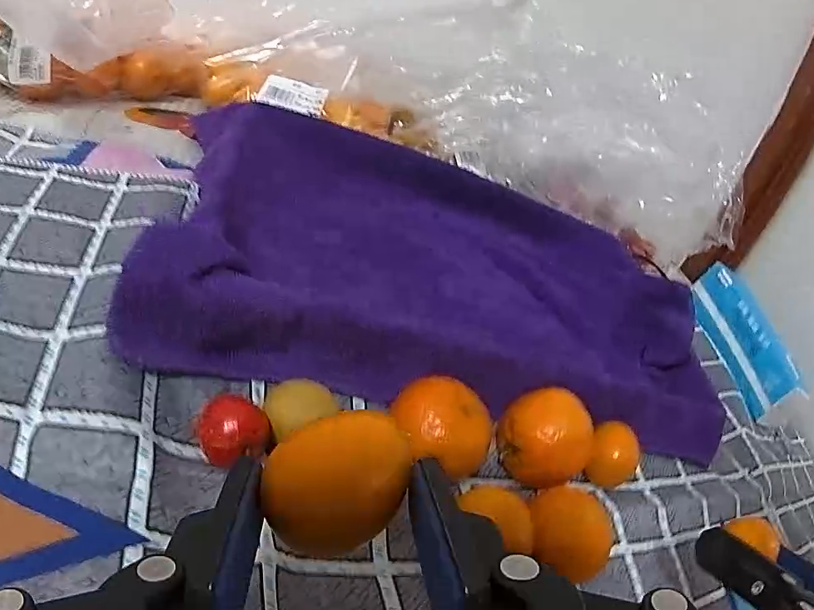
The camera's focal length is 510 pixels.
(1) If this photo were printed on thin paper and viewed from the back against a light, which side would the small red fruit at (232, 430) be on, right or left?
Options: right | left
Solution: right
(2) Imagine arms parked at each side of the frame. Which arm, right or left, would need to stretch less to reach the small red fruit at (232, 430)?
Options: right | left
Solution: left
